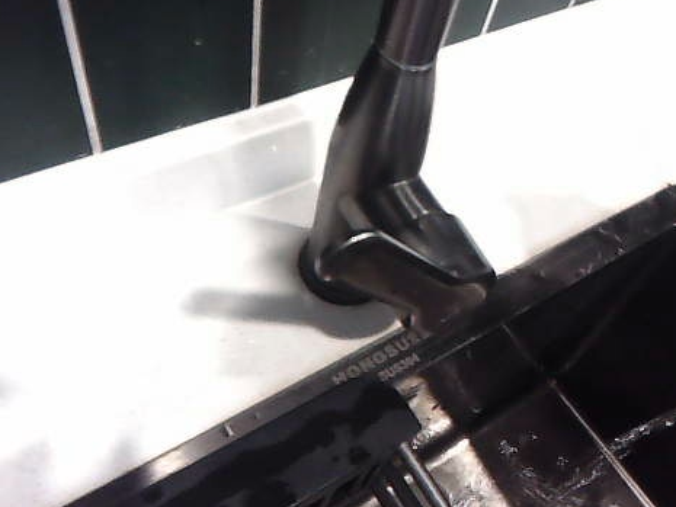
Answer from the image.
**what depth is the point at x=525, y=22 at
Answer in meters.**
0.418 m

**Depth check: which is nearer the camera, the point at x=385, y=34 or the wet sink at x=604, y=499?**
the point at x=385, y=34

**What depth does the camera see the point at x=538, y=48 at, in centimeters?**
42.8 cm

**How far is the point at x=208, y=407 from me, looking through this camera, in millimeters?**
301 mm

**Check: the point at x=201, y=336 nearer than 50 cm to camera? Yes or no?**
yes

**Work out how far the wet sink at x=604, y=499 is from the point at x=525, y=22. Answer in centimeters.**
36.5 cm

